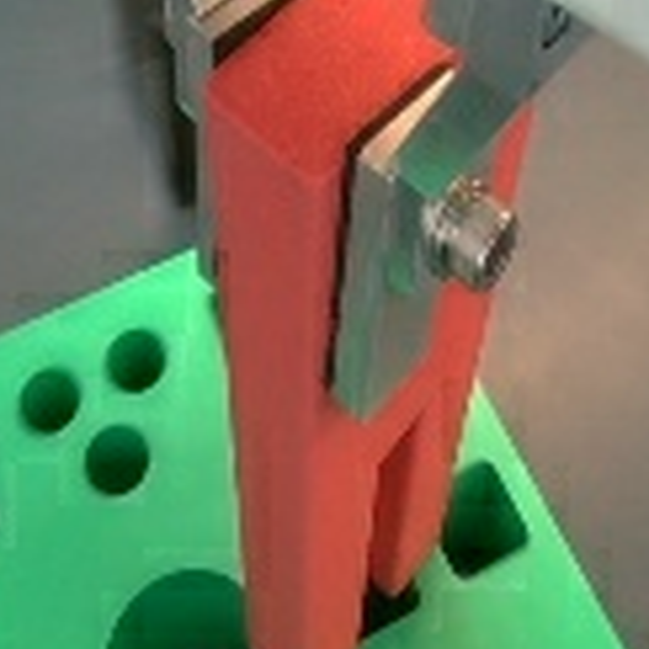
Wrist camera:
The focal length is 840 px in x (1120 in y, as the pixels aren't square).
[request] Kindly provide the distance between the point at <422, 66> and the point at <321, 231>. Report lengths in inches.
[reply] 1.0 in
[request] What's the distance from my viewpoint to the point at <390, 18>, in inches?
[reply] About 5.3 in.
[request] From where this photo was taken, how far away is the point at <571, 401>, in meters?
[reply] Maybe 0.351 m.
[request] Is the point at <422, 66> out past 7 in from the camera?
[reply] no
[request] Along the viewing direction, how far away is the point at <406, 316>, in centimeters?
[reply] Somewhere near 13.7 cm.
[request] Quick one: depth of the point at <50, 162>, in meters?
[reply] About 0.413 m.
